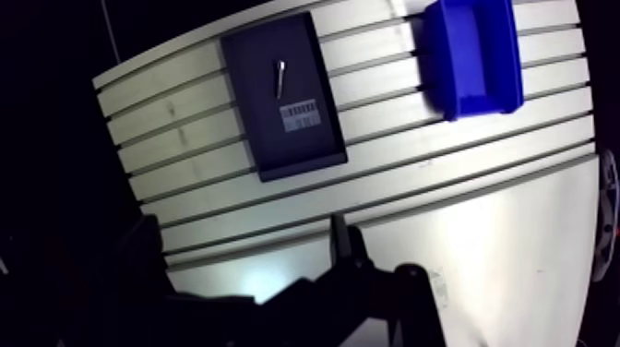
1. The blue bin is how far from the camera?
A. 49.5 inches
B. 10.0 inches
C. 17.0 inches
D. 29.0 inches
C
2. How much length does the dark tray have?
A. 4.4 inches
B. 8.3 inches
C. 15.7 inches
D. 29.6 inches
B
3. For a two-finger grasp, how wide is the dark tray?
A. 9.8 inches
B. 4.9 inches
C. 7.0 inches
B
4. Please give distance of the blue bin located at column 470, row 31 from the dark tray located at column 292, row 125.
A. 2.5 inches
B. 24.7 inches
C. 11.6 inches
D. 5.4 inches
C
